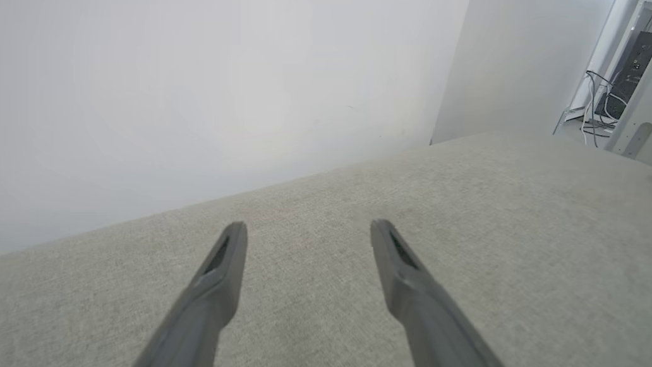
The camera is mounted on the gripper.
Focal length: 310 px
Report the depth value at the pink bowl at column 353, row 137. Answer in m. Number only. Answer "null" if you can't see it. null
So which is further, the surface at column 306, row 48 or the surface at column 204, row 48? surface at column 306, row 48
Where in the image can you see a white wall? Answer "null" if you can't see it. column 161, row 90
